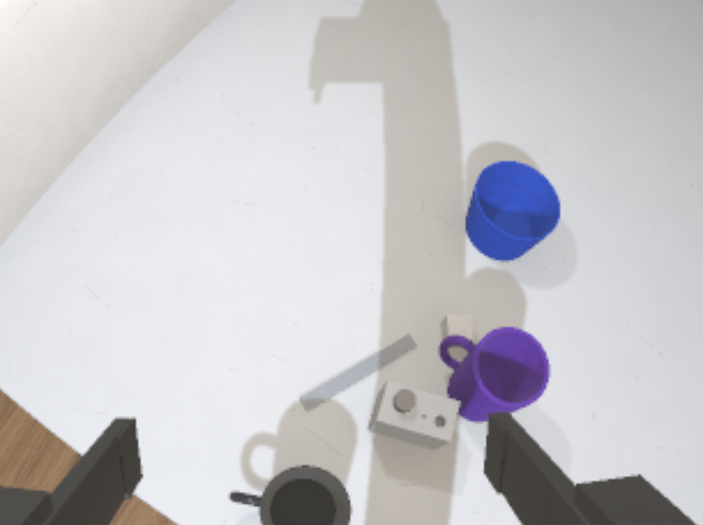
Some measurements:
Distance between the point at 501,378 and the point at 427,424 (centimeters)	13
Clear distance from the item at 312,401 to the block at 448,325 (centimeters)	3
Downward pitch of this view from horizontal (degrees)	64
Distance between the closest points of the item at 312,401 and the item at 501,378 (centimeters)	4
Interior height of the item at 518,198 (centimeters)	7
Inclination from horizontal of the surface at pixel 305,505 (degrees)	0
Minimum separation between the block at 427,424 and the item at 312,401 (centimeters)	2
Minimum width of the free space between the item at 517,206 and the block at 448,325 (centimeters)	9
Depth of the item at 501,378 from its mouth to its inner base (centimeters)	10
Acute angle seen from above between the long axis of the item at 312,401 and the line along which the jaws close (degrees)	30
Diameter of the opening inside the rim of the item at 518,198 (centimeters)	10
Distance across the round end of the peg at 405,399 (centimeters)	2
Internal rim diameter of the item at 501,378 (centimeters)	7
